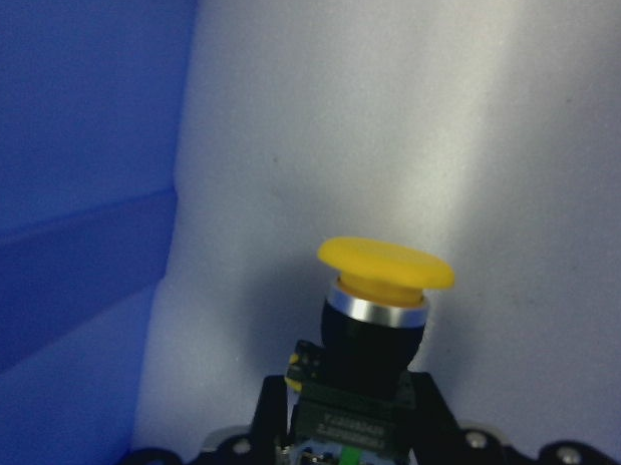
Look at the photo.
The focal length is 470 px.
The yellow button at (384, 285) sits 0.130 m from the camera.
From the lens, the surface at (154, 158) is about 0.170 m away.
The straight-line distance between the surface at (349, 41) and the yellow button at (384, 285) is 0.093 m.
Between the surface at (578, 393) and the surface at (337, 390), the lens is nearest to the surface at (337, 390).
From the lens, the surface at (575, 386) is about 0.180 m away.
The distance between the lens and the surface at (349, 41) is 0.170 m.
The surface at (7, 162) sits 0.108 m from the camera.
